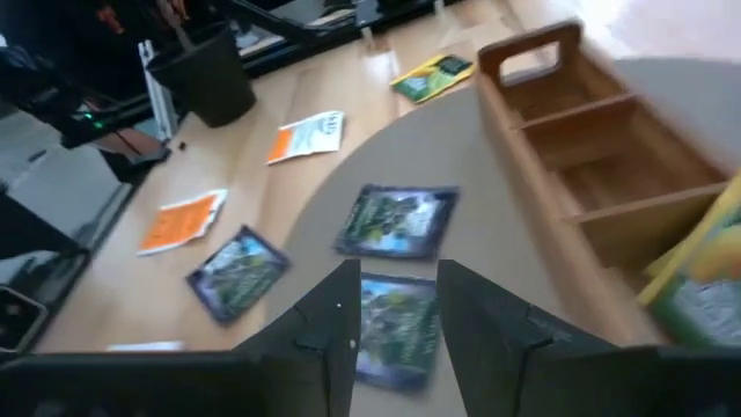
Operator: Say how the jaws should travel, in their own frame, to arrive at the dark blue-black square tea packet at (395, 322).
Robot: 0.004 m right / 0.076 m down / 0.077 m forward
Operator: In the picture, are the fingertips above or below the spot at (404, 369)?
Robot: Above
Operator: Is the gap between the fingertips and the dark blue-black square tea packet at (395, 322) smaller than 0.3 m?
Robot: Yes
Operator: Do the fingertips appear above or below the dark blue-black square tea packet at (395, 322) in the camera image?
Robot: Above
